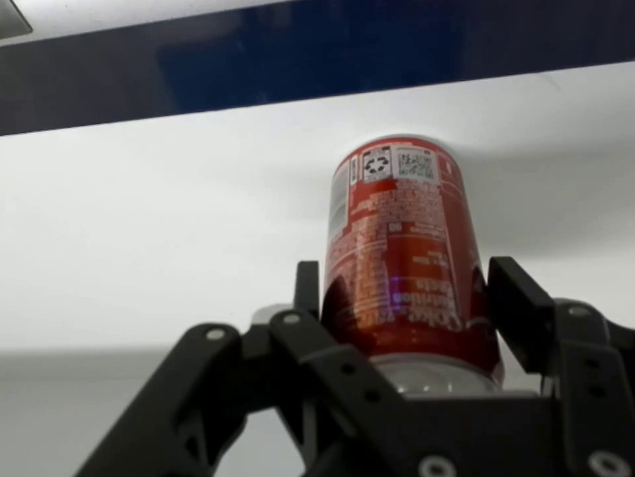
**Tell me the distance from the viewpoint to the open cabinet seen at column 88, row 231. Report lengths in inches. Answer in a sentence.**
Looking through the camera, the open cabinet seen at column 88, row 231 is about 10.5 inches away.

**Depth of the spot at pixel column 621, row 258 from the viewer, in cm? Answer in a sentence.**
The z-distance from the camera to the spot at pixel column 621, row 258 is 26.8 centimeters.

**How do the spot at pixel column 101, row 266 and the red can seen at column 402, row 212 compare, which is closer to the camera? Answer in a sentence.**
Between the spot at pixel column 101, row 266 and the red can seen at column 402, row 212, the one more in the foreground is the red can seen at column 402, row 212.

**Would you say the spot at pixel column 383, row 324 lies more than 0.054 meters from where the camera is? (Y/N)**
Y

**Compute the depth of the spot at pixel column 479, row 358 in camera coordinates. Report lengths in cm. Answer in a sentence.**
The distance between the lens and the spot at pixel column 479, row 358 is 13.2 centimeters.

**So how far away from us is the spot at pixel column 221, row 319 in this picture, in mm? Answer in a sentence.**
In this image, the depth of the spot at pixel column 221, row 319 is roughly 357 millimeters.

